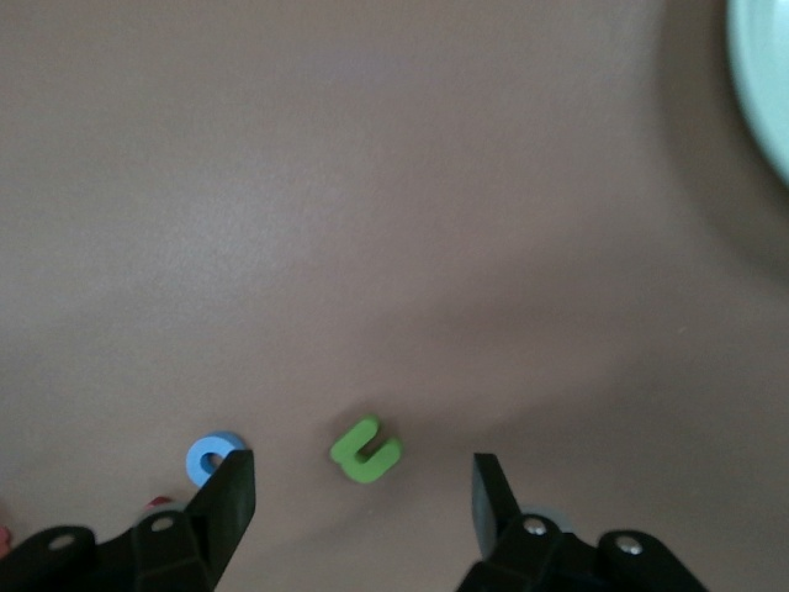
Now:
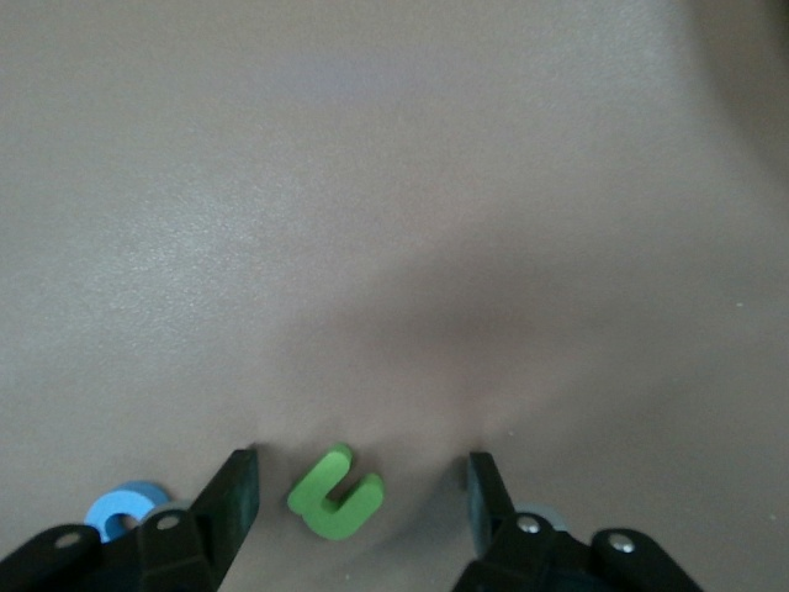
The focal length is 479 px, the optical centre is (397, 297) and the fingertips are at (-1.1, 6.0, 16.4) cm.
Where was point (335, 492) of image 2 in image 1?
[365, 449]
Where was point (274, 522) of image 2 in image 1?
[319, 467]
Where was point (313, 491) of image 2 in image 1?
[349, 447]
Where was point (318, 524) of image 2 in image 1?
[351, 471]
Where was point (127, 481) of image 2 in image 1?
[216, 430]
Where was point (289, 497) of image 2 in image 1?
[331, 450]
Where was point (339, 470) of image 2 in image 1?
[369, 433]
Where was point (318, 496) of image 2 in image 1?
[352, 451]
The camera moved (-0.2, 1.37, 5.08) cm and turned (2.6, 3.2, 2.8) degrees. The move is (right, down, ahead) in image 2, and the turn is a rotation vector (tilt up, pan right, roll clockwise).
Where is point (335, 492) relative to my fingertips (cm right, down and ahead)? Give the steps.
In image 1: (365, 449)
Lens distortion: small
Corrected for the turn = (365, 449) rotated by (-2.6, -3.2, -2.8) degrees = (345, 476)
Shift in y = 476 − 492 = -16 px
Pixels from centre = 476 − 297 = 179 px
Depth = (focal length × move down − pixels from centre × move ahead) / shift = (479 × 1.37 − 179 × 5.08) / (-16) = (656.23 − 909.32) / (-16) = -253.09 / (-16) = 15.8 cm
Right of the camera = (x − centre x) × depth / focal length = (335 − 397) × 15.8 / 479 = -2.0 cm
Down from the camera = (y − centre y) × depth / focal length = (492 − 297) × 15.8 / 479 = 6.4 cm
From the fingertips = (right, down, depth) − fingertips = (-2.0, 6.4, 15.8) − (-1.1, 6.0, 16.4) = (-0.9, 0.4, -0.6) cm
If I closed now, would that point be between the fingertips? yes
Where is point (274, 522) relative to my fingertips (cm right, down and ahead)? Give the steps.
In image 1: (319, 467)
Lens distortion: small
Corrected for the turn = (319, 467) rotated by (-2.6, -3.2, -2.8) degrees = (299, 498)
Shift in x = 299 − 274 = 25 px
Pixels from centre = 299 − 397 = -98 px
Depth = (focal length × move right − pixels from centre × move ahead) / shift = (479 × (-0.2) − (-98) × 5.08) / 25 = (-95.8 − (-497.84)) / 25 = 402.04 / 25 = 16.1 cm
Right of the camera = (x − centre x) × depth / focal length = (274 − 397) × 16.1 / 479 = -4.1 cm
Down from the camera = (y − centre y) × depth / focal length = (522 − 297) × 16.1 / 479 = 7.6 cm
From the fingertips = (right, down, depth) − fingertips = (-4.1, 7.6, 16.1) − (-1.1, 6.0, 16.4) = (-3.0, 1.6, -0.3) cm
If I closed now, would that point be between the fingertips? maybe
